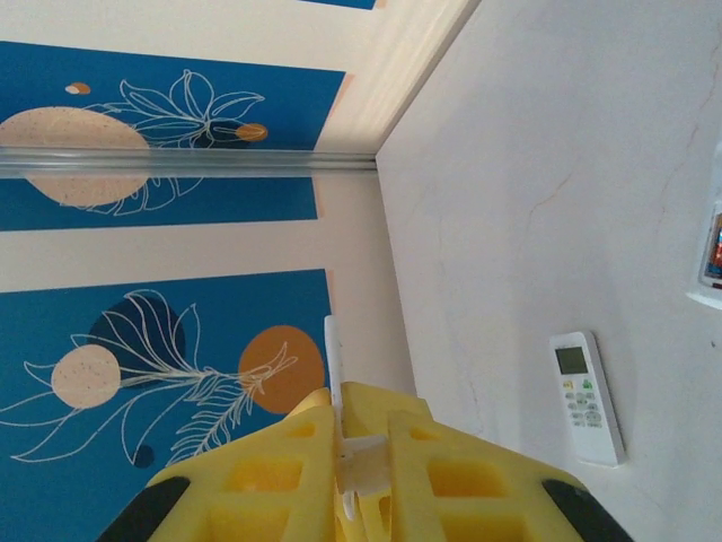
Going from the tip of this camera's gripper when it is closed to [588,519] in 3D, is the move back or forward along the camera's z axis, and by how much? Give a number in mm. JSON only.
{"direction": "back", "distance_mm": 40}

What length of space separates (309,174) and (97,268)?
1.464 ft

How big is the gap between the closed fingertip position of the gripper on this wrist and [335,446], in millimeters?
18

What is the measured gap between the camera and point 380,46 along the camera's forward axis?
664 millimetres

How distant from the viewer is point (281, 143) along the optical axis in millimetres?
887

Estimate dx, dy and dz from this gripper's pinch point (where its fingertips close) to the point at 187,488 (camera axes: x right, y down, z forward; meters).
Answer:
(-0.025, -0.004, -0.033)

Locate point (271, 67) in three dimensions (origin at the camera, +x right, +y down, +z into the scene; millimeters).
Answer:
(-133, -311, 673)

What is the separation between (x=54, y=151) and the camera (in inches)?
30.86

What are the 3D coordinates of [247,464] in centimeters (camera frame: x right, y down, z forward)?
(-1.8, 3.1, 7.0)

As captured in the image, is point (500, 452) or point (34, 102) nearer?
point (500, 452)

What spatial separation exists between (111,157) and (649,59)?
83.2 centimetres

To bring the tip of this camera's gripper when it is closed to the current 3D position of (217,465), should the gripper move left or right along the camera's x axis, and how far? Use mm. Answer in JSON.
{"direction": "left", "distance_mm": 23}

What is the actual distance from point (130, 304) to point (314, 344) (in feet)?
1.107

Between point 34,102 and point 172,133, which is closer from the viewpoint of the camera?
point 34,102

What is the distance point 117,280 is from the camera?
0.781 metres

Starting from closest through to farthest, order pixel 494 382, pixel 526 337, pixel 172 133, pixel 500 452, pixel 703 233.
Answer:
pixel 500 452 < pixel 703 233 < pixel 526 337 < pixel 494 382 < pixel 172 133

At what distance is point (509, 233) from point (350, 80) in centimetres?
37.9

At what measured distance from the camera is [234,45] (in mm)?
620

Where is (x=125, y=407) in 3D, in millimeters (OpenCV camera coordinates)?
(-388, 226, 732)

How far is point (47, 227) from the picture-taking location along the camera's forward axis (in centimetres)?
76.9

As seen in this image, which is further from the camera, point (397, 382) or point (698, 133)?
point (397, 382)

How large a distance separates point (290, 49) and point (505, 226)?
1.310 feet

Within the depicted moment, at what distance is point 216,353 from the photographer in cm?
79.9

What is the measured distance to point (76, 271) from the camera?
2.507ft

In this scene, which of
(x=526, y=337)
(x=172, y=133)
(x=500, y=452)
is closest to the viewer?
(x=500, y=452)

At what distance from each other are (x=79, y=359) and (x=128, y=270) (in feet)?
0.551

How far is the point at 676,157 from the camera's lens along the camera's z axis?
354 mm
